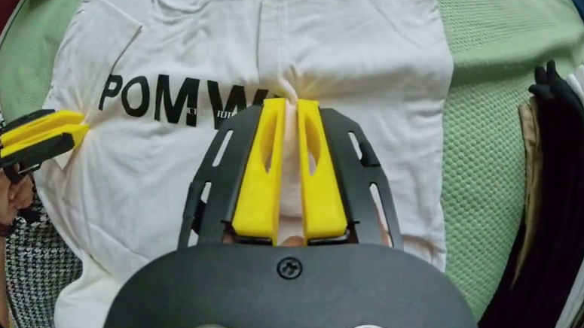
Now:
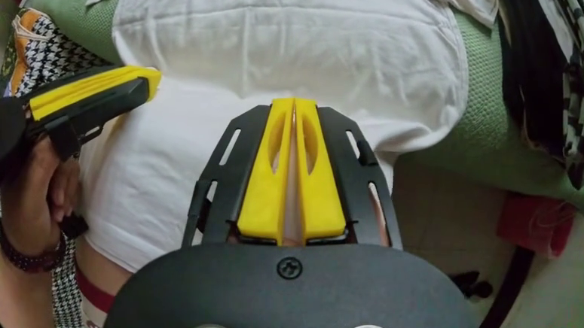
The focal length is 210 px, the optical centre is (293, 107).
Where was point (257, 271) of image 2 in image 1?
on the gripper
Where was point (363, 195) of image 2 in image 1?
on the gripper
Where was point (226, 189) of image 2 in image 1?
on the gripper
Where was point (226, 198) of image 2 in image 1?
on the gripper
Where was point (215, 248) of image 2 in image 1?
on the gripper
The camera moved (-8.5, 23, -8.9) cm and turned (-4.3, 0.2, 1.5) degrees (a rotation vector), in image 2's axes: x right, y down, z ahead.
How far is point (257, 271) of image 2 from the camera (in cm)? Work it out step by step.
Same point in image 1: it moves with the camera, so can't triangulate
Estimated depth ≈ 4.3 cm
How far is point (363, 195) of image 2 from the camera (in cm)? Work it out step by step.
Same point in image 1: it moves with the camera, so can't triangulate
Estimated depth ≈ 6.7 cm
